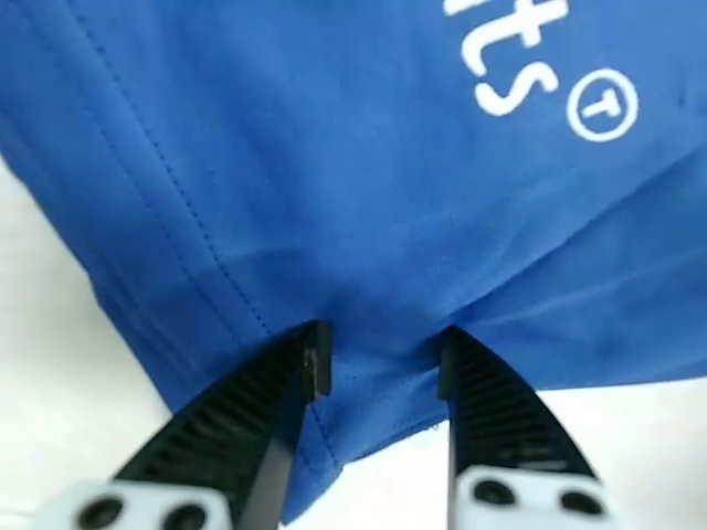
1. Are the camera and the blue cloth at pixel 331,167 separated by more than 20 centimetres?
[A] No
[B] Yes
A
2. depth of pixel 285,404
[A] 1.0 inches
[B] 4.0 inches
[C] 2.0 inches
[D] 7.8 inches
B
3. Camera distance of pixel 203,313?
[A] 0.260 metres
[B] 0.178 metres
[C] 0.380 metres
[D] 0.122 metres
D
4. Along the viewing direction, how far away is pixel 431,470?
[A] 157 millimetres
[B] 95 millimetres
A
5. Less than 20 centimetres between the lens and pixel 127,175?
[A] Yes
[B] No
A
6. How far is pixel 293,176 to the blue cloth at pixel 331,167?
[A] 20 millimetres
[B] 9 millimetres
B
